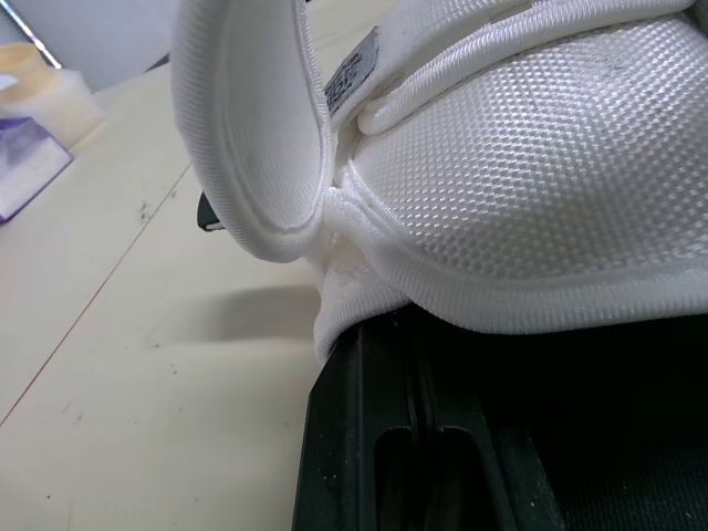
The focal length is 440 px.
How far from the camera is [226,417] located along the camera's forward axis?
123 millimetres

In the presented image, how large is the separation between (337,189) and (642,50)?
0.05 metres

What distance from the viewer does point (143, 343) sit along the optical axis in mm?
162

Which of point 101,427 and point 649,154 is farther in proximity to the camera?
point 101,427

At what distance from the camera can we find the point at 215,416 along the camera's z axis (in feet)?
0.41

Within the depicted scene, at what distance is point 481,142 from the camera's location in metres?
0.06

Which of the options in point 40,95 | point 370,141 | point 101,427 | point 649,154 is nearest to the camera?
point 649,154

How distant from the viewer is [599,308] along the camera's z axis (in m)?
0.05

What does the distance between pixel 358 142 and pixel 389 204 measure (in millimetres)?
23

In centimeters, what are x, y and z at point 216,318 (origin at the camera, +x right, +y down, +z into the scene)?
(-4.9, 1.8, 15.5)

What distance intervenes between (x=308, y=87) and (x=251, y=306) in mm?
91

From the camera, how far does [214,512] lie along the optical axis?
4.10 inches

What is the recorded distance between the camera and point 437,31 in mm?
69

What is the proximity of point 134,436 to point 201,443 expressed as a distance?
28 millimetres

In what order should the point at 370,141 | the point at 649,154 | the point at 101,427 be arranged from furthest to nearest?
the point at 101,427
the point at 370,141
the point at 649,154

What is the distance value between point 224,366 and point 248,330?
0.046 feet

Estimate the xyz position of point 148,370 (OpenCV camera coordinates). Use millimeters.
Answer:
(-72, 36, 151)

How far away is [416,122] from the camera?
72 millimetres

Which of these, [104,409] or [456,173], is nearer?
[456,173]

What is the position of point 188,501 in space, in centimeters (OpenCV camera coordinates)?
(-4.2, 5.9, 10.9)

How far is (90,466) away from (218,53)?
0.13 m

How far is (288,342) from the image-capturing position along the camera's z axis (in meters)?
0.13
